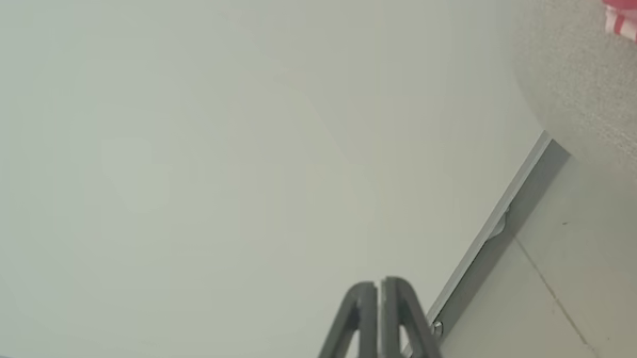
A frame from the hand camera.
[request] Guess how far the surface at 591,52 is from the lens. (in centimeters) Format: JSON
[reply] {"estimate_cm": 28.5}
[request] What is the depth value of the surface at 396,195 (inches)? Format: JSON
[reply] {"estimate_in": 31.5}
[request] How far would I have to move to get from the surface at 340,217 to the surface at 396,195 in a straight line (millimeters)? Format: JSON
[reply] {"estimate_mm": 92}
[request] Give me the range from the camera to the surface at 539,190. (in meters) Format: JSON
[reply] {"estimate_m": 0.840}
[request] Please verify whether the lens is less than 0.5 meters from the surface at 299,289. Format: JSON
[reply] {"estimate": false}
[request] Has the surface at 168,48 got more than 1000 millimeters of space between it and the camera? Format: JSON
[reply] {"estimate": false}
